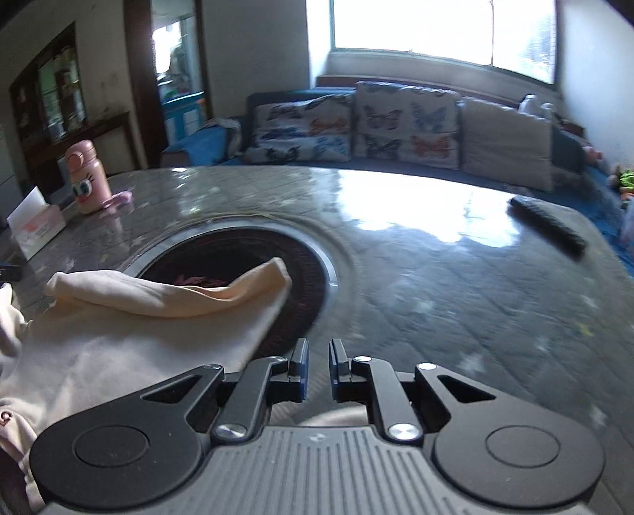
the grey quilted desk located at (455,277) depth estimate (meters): 0.295
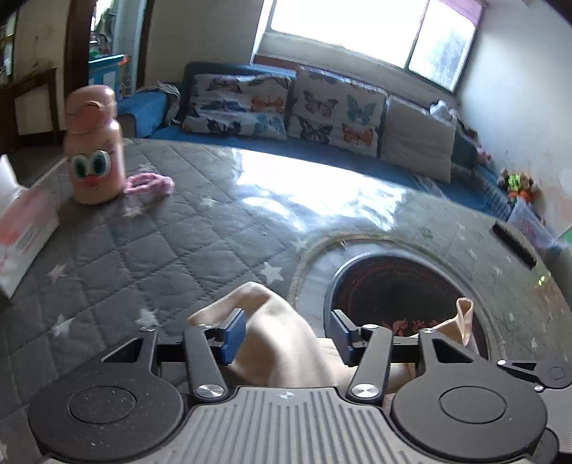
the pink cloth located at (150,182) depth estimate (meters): 0.336
